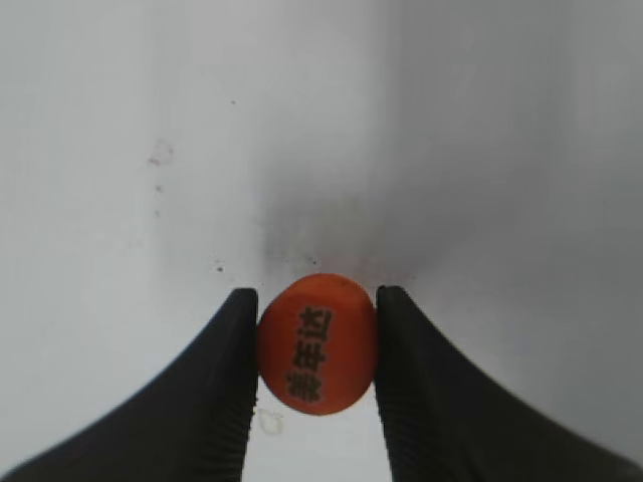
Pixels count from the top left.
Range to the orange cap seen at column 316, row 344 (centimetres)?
roughly 10.4cm

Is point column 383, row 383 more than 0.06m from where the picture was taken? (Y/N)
Y

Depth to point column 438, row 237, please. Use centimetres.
roughly 12.4cm

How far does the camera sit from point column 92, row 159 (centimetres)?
roughly 13.5cm

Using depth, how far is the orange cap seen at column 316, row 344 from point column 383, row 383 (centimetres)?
roughly 1.7cm

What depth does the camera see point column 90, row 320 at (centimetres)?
roughly 14.5cm

